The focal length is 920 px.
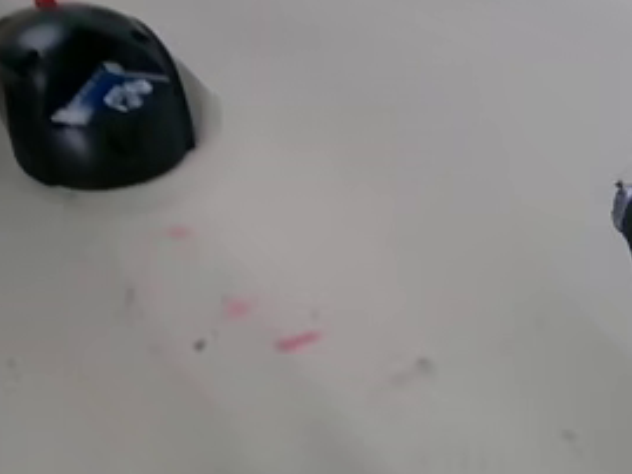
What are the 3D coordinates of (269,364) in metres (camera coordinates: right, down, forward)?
(-0.012, 0.031, 0.228)

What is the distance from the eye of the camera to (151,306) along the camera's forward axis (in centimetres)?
24.1

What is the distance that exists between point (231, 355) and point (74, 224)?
69 mm

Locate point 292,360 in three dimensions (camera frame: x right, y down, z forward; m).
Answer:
(-0.006, 0.030, 0.230)

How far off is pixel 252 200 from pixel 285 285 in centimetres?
3.9

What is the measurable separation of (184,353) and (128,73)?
0.338 ft

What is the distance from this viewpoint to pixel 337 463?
0.677ft

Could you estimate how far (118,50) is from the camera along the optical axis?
11.45 inches

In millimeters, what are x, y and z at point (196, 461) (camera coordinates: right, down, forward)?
(-26, 48, 203)

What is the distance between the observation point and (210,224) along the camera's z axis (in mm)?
270

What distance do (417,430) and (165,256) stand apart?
0.279 ft

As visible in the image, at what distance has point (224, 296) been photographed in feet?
0.806

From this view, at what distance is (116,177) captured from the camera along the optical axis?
0.277 m

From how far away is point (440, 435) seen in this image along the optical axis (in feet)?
0.704

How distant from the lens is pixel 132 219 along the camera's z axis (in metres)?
0.268

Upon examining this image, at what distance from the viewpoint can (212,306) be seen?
0.796 ft
